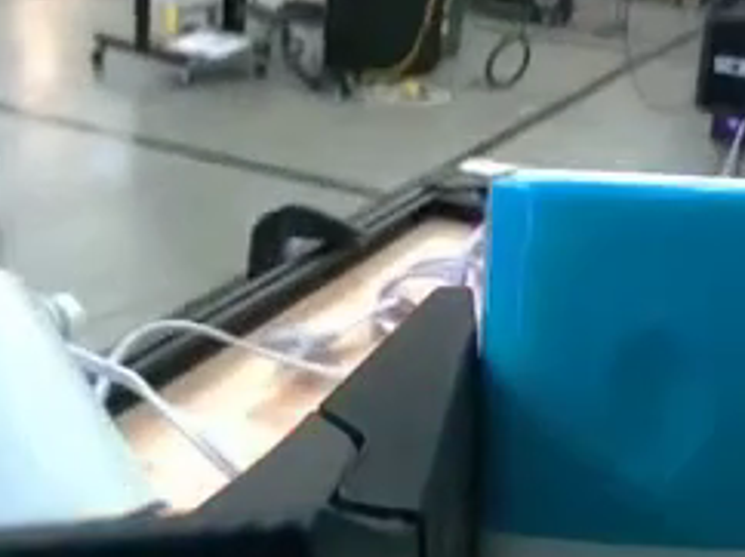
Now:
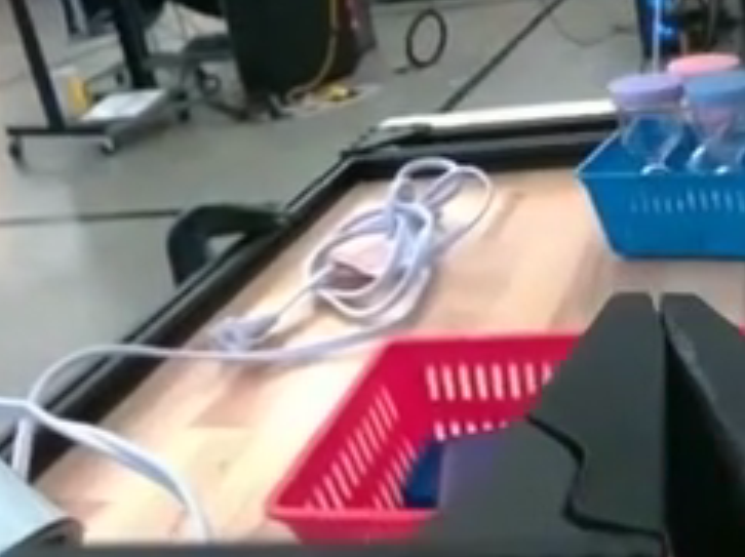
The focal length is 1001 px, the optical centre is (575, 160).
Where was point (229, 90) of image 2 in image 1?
[309, 57]
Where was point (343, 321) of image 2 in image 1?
hidden
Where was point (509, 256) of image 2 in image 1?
hidden
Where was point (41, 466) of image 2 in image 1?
[106, 418]
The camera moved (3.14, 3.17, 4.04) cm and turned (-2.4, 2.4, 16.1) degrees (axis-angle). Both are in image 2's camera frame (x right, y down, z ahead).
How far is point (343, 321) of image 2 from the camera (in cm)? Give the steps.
Match in image 1: hidden, so can't triangulate
Estimated depth ≈ 55.9 cm
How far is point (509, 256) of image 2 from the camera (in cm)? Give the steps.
Match in image 1: hidden, so can't triangulate
Estimated depth ≈ 62.0 cm
